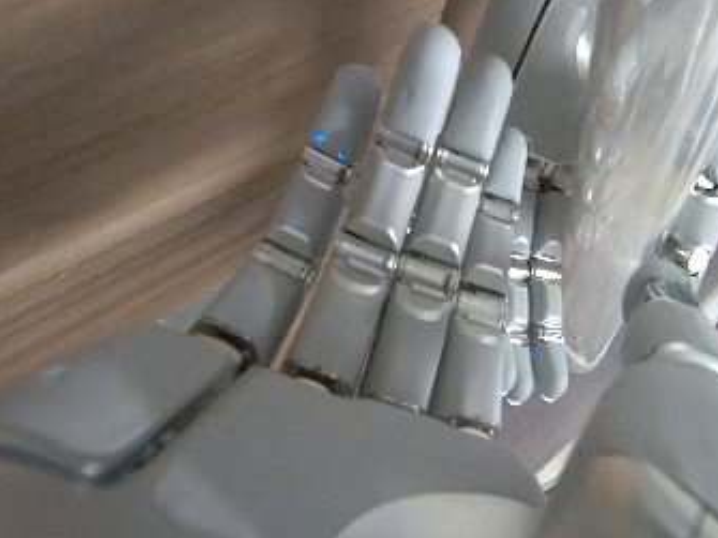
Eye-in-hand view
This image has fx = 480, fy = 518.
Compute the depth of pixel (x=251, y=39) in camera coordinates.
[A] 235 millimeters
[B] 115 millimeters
A
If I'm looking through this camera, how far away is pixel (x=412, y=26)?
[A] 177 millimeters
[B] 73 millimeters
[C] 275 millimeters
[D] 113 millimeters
C
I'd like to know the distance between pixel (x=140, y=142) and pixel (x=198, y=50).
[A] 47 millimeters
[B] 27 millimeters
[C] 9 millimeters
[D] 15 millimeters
A
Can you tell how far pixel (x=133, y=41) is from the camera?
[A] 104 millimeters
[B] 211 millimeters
B
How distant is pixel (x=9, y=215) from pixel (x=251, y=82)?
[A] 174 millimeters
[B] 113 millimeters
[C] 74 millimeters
B
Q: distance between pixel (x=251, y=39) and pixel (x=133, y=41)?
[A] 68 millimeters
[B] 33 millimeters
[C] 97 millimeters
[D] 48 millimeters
D
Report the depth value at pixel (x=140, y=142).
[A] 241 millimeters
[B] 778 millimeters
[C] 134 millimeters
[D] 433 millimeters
A
